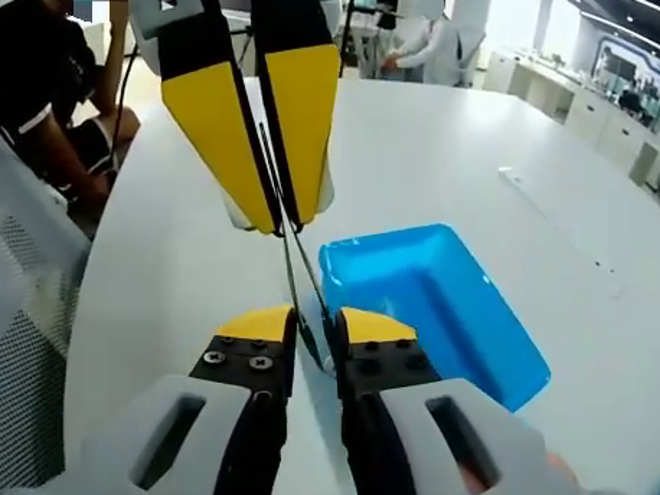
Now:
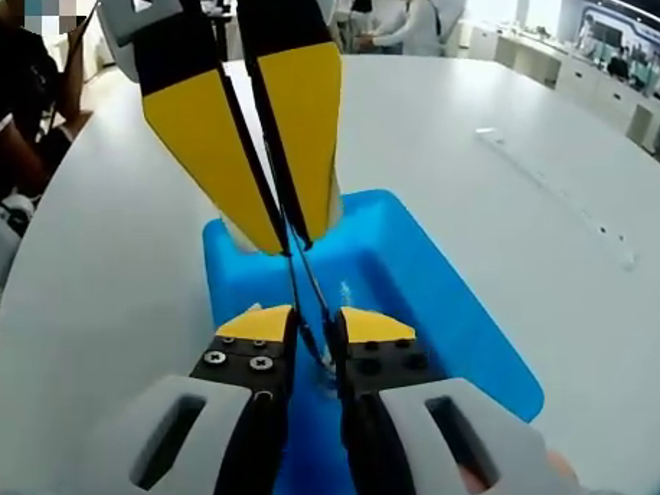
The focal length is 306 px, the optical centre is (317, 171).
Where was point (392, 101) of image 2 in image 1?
[429, 134]
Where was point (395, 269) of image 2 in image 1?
[447, 283]
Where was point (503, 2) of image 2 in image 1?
[522, 27]
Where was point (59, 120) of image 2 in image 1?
[94, 112]
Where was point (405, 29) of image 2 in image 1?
[428, 50]
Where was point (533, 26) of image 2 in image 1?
[549, 53]
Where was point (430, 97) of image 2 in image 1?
[460, 132]
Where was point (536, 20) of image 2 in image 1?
[552, 48]
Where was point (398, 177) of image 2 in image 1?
[440, 208]
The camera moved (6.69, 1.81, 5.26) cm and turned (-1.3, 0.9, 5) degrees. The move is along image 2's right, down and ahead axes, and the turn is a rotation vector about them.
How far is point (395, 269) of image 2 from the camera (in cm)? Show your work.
Same point in image 1: (447, 283)
Lens distortion: too large to triangulate
Depth by eye ≈ 18.8 cm
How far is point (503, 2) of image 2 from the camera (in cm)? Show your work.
Same point in image 1: (522, 27)
Lens distortion: too large to triangulate
Depth by eye ≈ 373.0 cm
